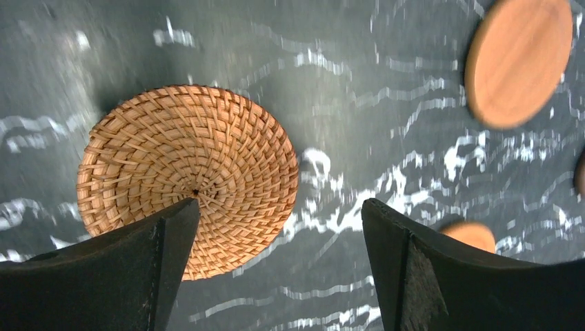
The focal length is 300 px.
### Suppose the wicker coaster at pixel 187,141 gets nudged to the left in the picture; would it end up more centred?
no

### Should someone push the smooth wooden disc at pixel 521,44 leftward, as the camera sees it, to bring it within the gripper's reach?
yes

### Hooking the smooth wooden disc and towing it rightward across the picture would take it which way, away from the centre or toward the centre?
away from the centre

